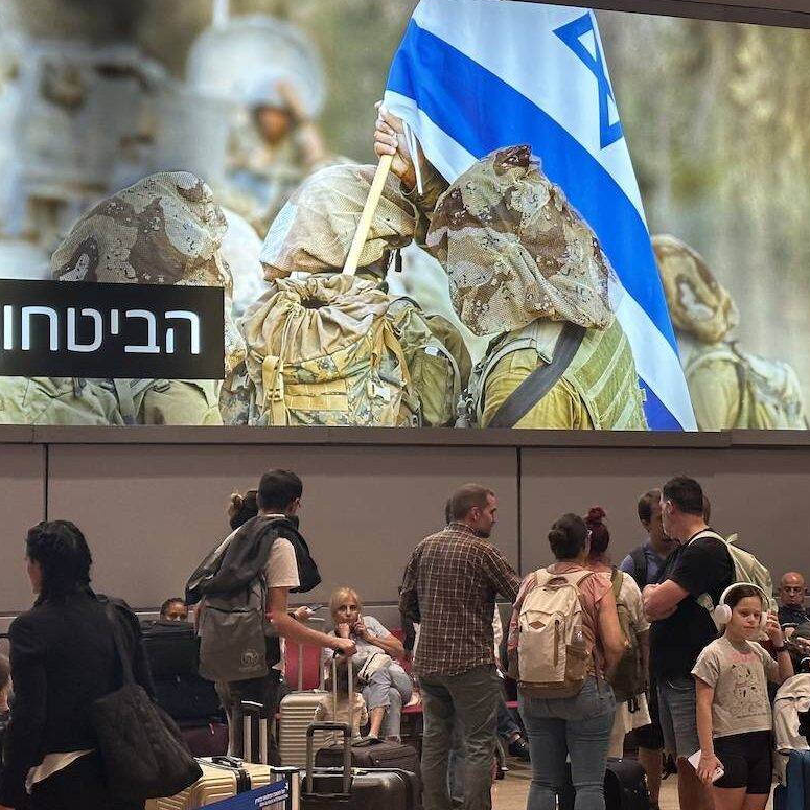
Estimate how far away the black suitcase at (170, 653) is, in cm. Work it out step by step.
Opposite edges: (170, 621), (170, 677)
True span ≈ 30.0 cm
Span in pixels = 677 - 621 = 56 px
Focal length ≈ 1420 px
Distance from the camera = focal length × true span / span in pixels = 1420 × 30.0 / 56 = 760.7 cm
